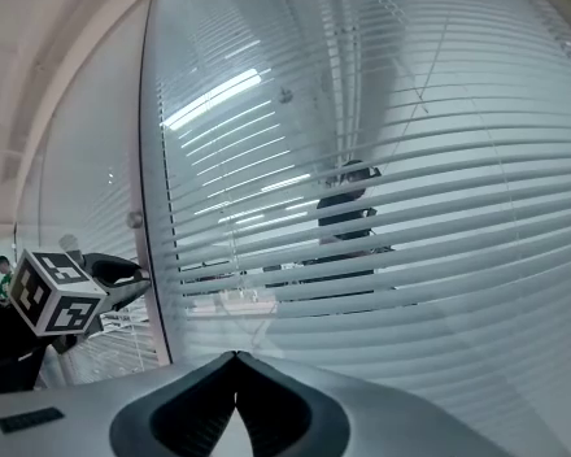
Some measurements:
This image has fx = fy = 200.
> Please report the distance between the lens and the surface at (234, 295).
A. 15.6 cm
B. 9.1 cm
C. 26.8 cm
C.
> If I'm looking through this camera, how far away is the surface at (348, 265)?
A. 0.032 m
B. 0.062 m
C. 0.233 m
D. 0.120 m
C.
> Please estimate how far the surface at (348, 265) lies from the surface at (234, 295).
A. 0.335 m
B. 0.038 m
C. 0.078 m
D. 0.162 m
D.
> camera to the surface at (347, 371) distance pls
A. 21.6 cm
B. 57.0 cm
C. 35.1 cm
A.
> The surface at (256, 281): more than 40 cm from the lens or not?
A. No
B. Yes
A.
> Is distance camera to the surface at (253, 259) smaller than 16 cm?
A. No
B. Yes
A.
